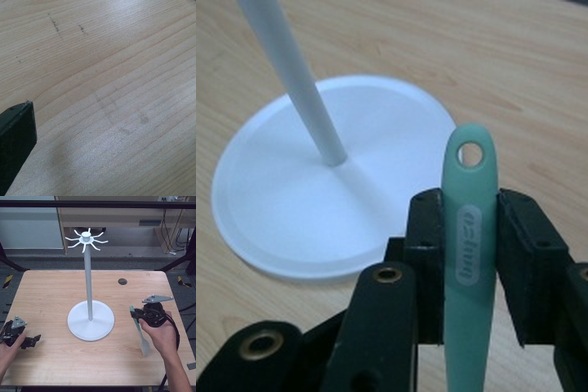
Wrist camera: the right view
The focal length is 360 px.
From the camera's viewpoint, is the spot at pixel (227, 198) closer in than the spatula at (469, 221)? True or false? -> False
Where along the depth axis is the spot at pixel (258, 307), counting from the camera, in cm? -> 25.7 cm
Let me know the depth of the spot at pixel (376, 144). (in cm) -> 30.7 cm
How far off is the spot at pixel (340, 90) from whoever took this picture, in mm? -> 354 mm
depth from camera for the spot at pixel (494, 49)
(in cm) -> 36.7 cm
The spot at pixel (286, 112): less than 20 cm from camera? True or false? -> False
